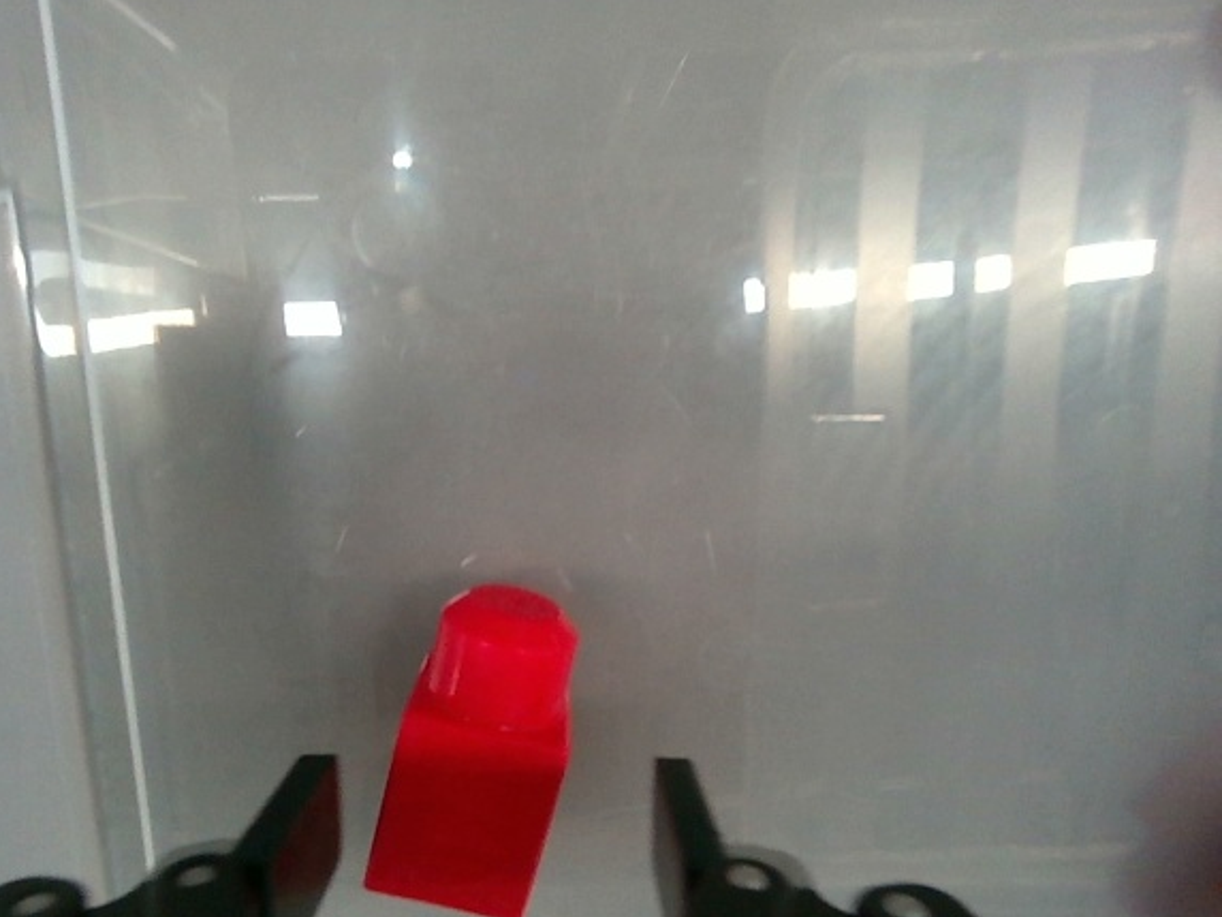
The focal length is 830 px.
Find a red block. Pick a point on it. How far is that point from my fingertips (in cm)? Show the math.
Where the fingertips would meet: at (493, 829), depth: about 16.4 cm
Red block: at (483, 742), depth: about 14.6 cm
Ahead = object depth - fingertip depth = 14.6 - 16.4 = -1.8 cm
Right of the fingertips: about 0.0 cm
Down from the fingertips: about -2.2 cm
Distance = sqrt(ahead^2 + right^2 + down^2) = sqrt((-1.8)^2 + 0.0^2 + (-2.2)^2) = 2.8 cm
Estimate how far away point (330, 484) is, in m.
0.174
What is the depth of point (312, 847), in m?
0.142
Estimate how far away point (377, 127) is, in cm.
15.8
